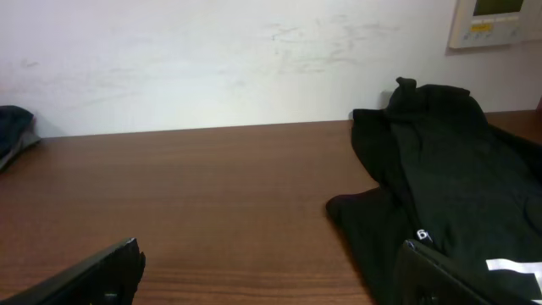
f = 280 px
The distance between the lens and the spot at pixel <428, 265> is 8 cm.
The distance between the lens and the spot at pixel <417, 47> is 54 cm.
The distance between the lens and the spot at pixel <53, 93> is 61 cm.
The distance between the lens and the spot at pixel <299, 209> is 37 cm.
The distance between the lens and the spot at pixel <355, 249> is 29 cm.
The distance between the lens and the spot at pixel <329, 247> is 31 cm.
